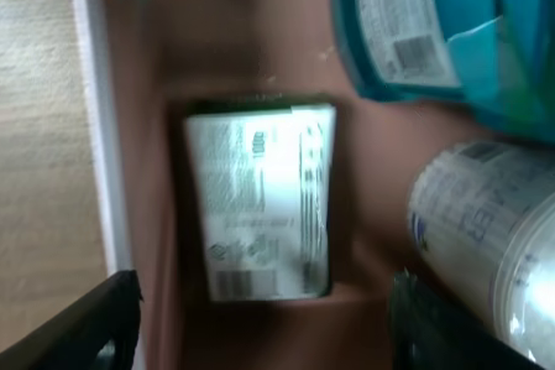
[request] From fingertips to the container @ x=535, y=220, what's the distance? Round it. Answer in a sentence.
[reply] Measured at the fingertips, my distance to the container @ x=535, y=220 is 8 cm.
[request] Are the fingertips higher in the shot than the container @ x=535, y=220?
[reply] No.
